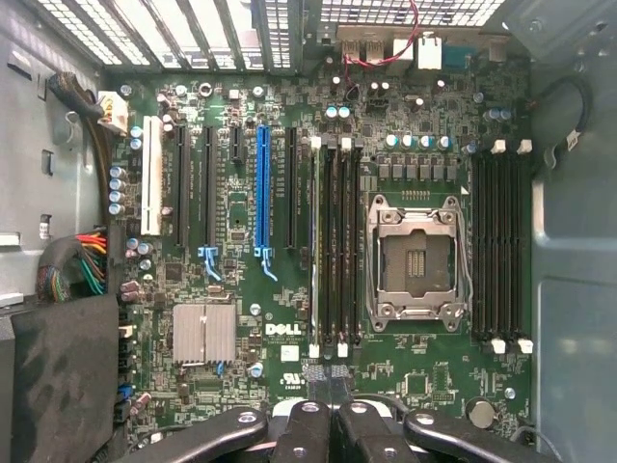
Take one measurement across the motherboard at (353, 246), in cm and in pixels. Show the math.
Physical size ~ 31.0 cm
Endpoints: (127, 249), (529, 245)
Size in the image = sqrt((529 - 127)**2 + (249 - 245)**2) = 402 px
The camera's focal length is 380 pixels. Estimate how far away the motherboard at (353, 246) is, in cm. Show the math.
Depth = focal length * physical size / size in the image = 380 * 31.0 / 402 = 29.3 cm
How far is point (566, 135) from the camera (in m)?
0.263
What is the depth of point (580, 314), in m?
0.248
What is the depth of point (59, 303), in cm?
20.8
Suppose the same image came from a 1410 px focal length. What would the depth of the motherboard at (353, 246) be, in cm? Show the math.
Depth = focal length * physical size / size in the image = 1410 * 31.0 / 402 = 108.7 cm
